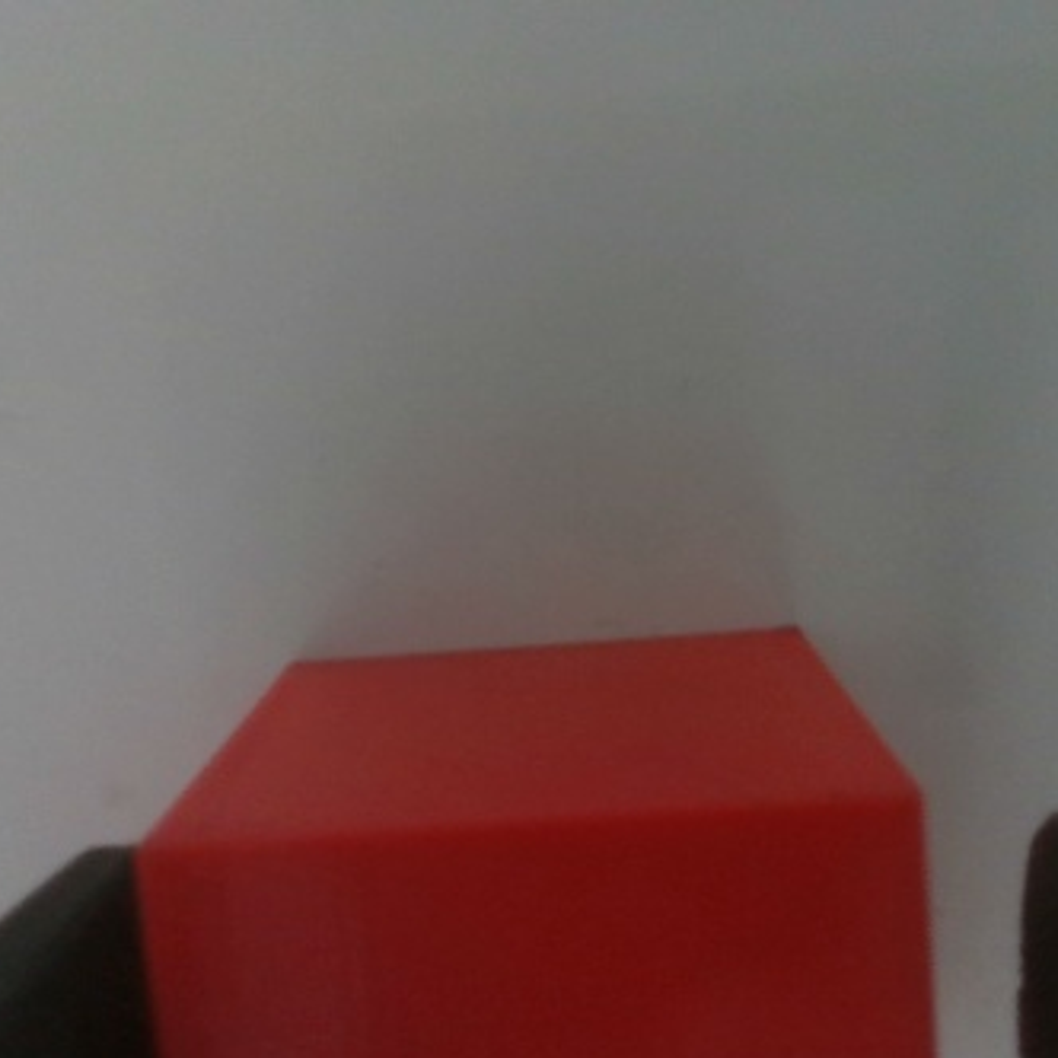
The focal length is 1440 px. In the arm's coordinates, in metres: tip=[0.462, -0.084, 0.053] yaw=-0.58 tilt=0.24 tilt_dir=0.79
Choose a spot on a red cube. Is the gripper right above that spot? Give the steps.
Red cube: at (536, 913)
Spot straight below the gripper: (607, 950)
Error right in the picture ≈ -0.006 m
Error up in the picture ≈ 0.011 m
Picture right, in the arm's axes = (cos(yaw), sin(yaw)) = (cos(-0.58), sin(-0.58)) = (0.836, -0.548)
Picture up, in the arm's axes = (-sin(yaw), cos(yaw)) = (0.548, 0.836)
Move = error right * picture right + error up * picture up = -0.006 * (0.836, -0.548) + 0.011 * (0.548, 0.836) = (0.001, 0.012) m
Target = tip + move = (0.462, -0.084) + (0.001, 0.012) = (0.463, -0.072) m
Distance to move = sqrt(0.001^2 + 0.012^2) = 0.012 m
Lined up (within 0.02 m)? 0.012 < 0.02, so yes
